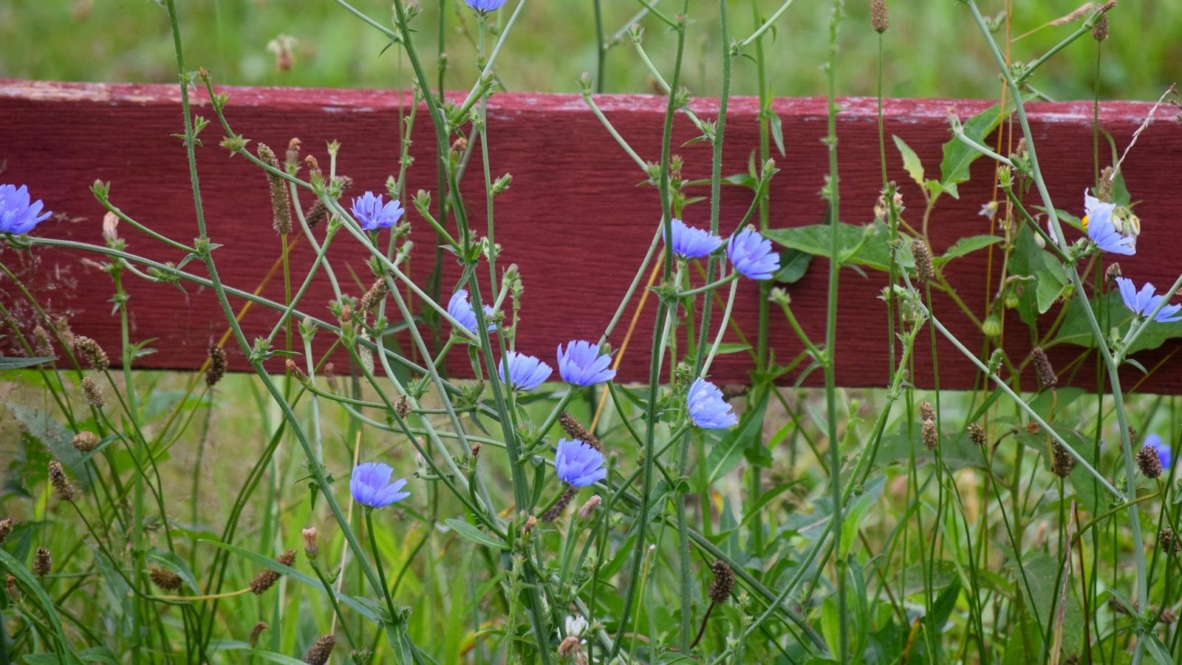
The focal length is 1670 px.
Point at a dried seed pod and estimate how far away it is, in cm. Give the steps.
Position in the image: (277, 192)
Endpoints: (265, 143), (287, 234)
Apparent size = √((287 - 265)² + (234 - 143)²) = 94 px
True size ≈ 4.8 cm
Distance = focal length · true size / apparent size = 1670 · 4.8 / 94 = 85.3 cm
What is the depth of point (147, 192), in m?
0.987
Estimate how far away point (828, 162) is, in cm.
97.3
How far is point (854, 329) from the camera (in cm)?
98.6
